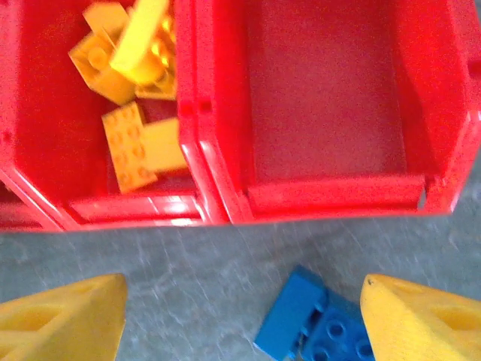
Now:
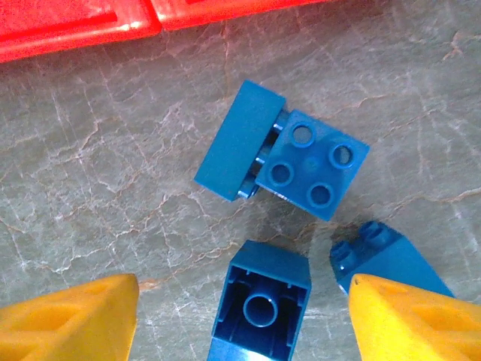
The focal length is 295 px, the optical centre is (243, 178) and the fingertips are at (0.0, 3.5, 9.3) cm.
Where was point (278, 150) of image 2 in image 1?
[318, 335]
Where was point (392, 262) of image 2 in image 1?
out of view
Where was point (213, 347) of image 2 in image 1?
out of view
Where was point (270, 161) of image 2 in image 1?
[312, 342]
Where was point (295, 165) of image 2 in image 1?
[331, 353]
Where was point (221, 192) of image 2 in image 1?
[274, 355]
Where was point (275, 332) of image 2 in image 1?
out of view
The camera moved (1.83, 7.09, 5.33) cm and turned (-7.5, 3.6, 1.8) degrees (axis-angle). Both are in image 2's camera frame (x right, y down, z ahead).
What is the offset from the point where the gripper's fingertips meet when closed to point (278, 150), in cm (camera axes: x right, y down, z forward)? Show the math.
In image 1: (318, 335)
Lens distortion: small
With the camera's turn undone = (318, 335) rotated by (7.5, -3.6, -1.8) degrees = (299, 285)
Shift in y = 285 - 150 = 135 px
Pixels from centre = 285 - 178 = 107 px
Depth = (focal length * move down - pixels from centre * move ahead) / shift = (295 * 7.09 - 107 * 5.33) / 135 = (2091.55 - 570.31) / 135 = 1521.24 / 135 = 11.3 cm
Right of the camera = (x - centre x) * depth / focal length = (278 - 243) * 11.3 / 295 = 1.3 cm
Down from the camera = (y - centre y) * depth / focal length = (150 - 178) * 11.3 / 295 = -1.1 cm
Offset = (right, down, depth) - fingertips = (1.3, -1.1, 11.3) - (0.0, 3.5, 9.3) = (1.3, -4.6, 2.0) cm
Between the fingers? no
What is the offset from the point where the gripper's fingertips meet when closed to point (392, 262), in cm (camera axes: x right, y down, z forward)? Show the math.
In image 1: out of view, so can't triangulate
Depth ~ 11.0 cm
Right of the camera = (x - centre x) * depth / focal length = (392 - 243) * 11.0 / 295 = 5.6 cm
Down from the camera = (y - centre y) * depth / focal length = (262 - 178) * 11.0 / 295 = 3.1 cm
Offset = (right, down, depth) - fingertips = (5.6, 3.1, 11.0) - (0.0, 3.5, 9.3) = (5.6, -0.4, 1.7) cm
Between the fingers? no
